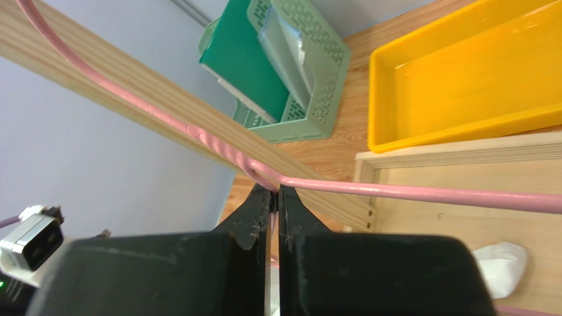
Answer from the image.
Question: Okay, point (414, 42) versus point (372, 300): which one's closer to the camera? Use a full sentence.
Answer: Out of point (414, 42) and point (372, 300), closest to the camera is point (372, 300).

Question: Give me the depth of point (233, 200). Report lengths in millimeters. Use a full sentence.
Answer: Point (233, 200) lies at roughly 849 mm from the camera.

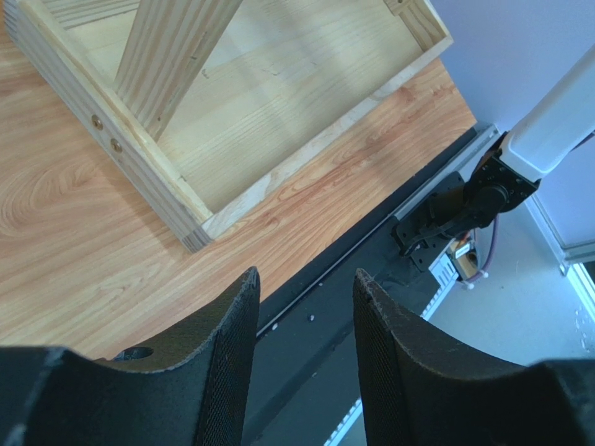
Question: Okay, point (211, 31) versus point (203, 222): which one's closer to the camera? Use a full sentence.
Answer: Out of point (211, 31) and point (203, 222), closest to the camera is point (211, 31).

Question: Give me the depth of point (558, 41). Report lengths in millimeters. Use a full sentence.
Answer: Point (558, 41) lies at roughly 623 mm from the camera.

